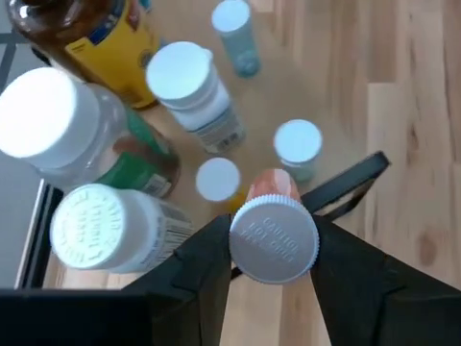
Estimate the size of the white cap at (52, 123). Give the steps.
Physical span ≈ 5.0 cm
Edges: (2, 93), (89, 145)
Span in the image = √((89 - 2)² + (145 - 93)²) = 101 px
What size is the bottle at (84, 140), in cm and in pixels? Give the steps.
Physical span ≈ 11.5 cm
Edges: (6, 88), (166, 194)
Span in the image = √((166 - 6)² + (194 - 88)²) = 192 px
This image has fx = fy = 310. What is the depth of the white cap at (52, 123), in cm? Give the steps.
Depth = focal length × physical span / span in the image = 310 × 5.0 / 101 = 15.3 cm
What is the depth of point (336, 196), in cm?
19.4
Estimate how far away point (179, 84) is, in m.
0.174
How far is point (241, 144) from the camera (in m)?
0.244
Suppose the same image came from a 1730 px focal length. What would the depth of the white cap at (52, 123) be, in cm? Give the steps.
Depth = focal length × physical span / span in the image = 1730 × 5.0 / 101 = 85.6 cm
